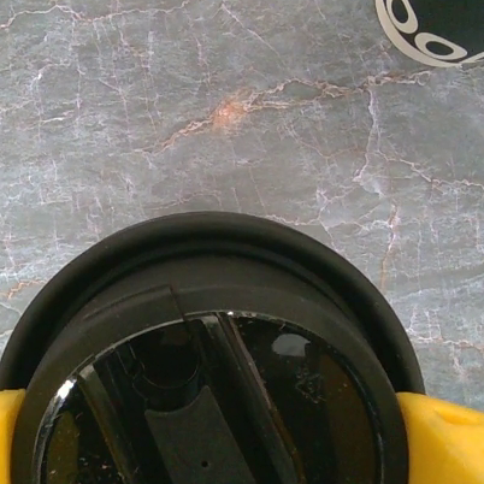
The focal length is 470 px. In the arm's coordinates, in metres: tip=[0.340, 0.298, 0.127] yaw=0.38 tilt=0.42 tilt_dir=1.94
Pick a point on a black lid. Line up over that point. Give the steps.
Black lid: pixel (211, 394)
Spot straight below the gripper: (213, 417)
Offset right in the image ≈ 0.000 m
Offset up in the image ≈ 0.010 m
Image right, in the arm's axes = (cos(yaw), sin(yaw)) = (cos(0.38), sin(0.38)) = (0.929, 0.371)
Image up, in the arm's axes = (-sin(yaw), cos(yaw)) = (-0.371, 0.929)
Move = offset right × image right + offset up × image up = 0.000 × (0.929, 0.371) + 0.010 × (-0.371, 0.929) = (-0.004, 0.009) m
New position = tip + move = (0.340, 0.298) + (-0.004, 0.009) = (0.336, 0.307) m
Distance to move = √((-0.004)² + 0.009²) = 0.010 m
Lined up before the move (within 0.02 m)? 0.010 < 0.02, so yes
